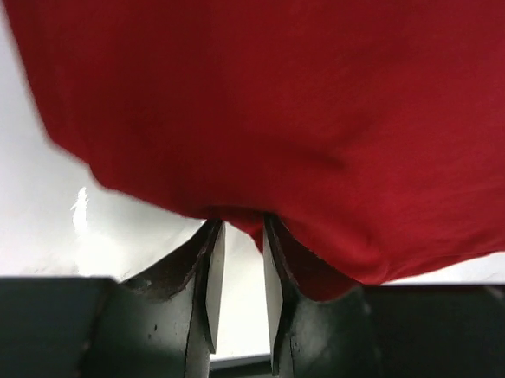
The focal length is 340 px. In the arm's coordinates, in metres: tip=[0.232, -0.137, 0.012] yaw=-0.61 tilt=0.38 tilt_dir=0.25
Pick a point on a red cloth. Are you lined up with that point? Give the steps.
Red cloth: at (341, 102)
Spot straight below the gripper: (238, 211)
Offset right in the image ~ 0.042 m
Offset up in the image ~ 0.049 m
Image right, in the arm's axes = (cos(yaw), sin(yaw)) = (cos(-0.61), sin(-0.61)) = (0.820, -0.573)
Image up, in the arm's axes = (-sin(yaw), cos(yaw)) = (0.573, 0.820)
Move = offset right * image right + offset up * image up = 0.042 * (0.820, -0.573) + 0.049 * (0.573, 0.820) = (0.063, 0.016) m
Goal = tip + move = (0.232, -0.137) + (0.063, 0.016) = (0.295, -0.121) m
Distance to move = sqrt(0.063**2 + 0.016**2) = 0.065 m
Lined up (within 0.02 m)? 0.065 >= 0.02, so no
